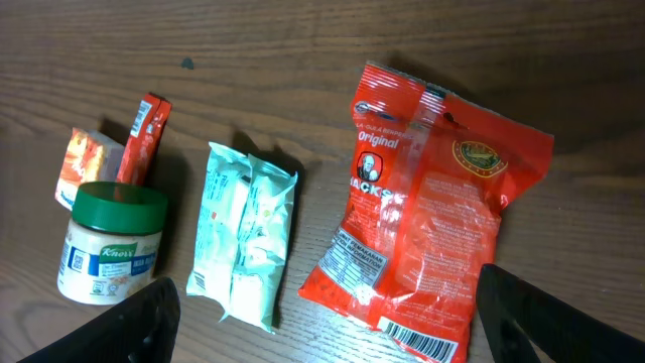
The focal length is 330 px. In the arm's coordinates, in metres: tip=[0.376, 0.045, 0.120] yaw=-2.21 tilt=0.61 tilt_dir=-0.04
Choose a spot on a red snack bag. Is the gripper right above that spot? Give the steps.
Red snack bag: at (448, 160)
Where the gripper would land: (383, 253)
Offset right in the image ≈ 0.035 m
Offset up in the image ≈ 0.050 m
Image right, in the arm's axes = (cos(yaw), sin(yaw)) = (cos(-2.21), sin(-2.21)) = (-0.597, -0.803)
Image up, in the arm's axes = (-sin(yaw), cos(yaw)) = (0.803, -0.597)
Move = offset right × image right + offset up × image up = 0.035 × (-0.597, -0.803) + 0.050 × (0.803, -0.597) = (0.019, -0.058) m
New position = tip + move = (0.376, 0.045) + (0.019, -0.058) = (0.395, -0.013) m
Length of the move = √(0.019² + (-0.058)²) = 0.061 m
Lined up (within 0.02 m)? 0.061 ≥ 0.02, so no
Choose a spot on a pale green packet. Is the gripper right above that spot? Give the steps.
Pale green packet: at (243, 287)
Where the gripper would land: (383, 253)
Offset right in the image ≈ -0.103 m
Offset up in the image ≈ -0.033 m
Image right, in the arm's axes = (cos(yaw), sin(yaw)) = (cos(-2.21), sin(-2.21)) = (-0.597, -0.803)
Image up, in the arm's axes = (-sin(yaw), cos(yaw)) = (0.803, -0.597)
Move = offset right × image right + offset up × image up = -0.103 × (-0.597, -0.803) + (-0.033) × (0.803, -0.597) = (0.035, 0.102) m
New position = tip + move = (0.376, 0.045) + (0.035, 0.102) = (0.411, 0.147) m
Length of the move = √(0.035² + 0.102²) = 0.108 m
Lined up (within 0.02 m)? 0.108 ≥ 0.02, so no
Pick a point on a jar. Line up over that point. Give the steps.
Jar: at (113, 237)
Where the gripper would land: (383, 253)
Offset right in the image ≈ -0.196 m
Offset up in the image ≈ 0.002 m
Image right, in the arm's axes = (cos(yaw), sin(yaw)) = (cos(-2.21), sin(-2.21)) = (-0.597, -0.803)
Image up, in the arm's axes = (-sin(yaw), cos(yaw)) = (0.803, -0.597)
Move = offset right × image right + offset up × image up = -0.196 × (-0.597, -0.803) + 0.002 × (0.803, -0.597) = (0.119, 0.156) m
New position = tip + move = (0.376, 0.045) + (0.119, 0.156) = (0.495, 0.201) m
Length of the move = √(0.119² + 0.156²) = 0.196 m
Lined up already (within 0.02 m)? 0.196 ≥ 0.02, so no
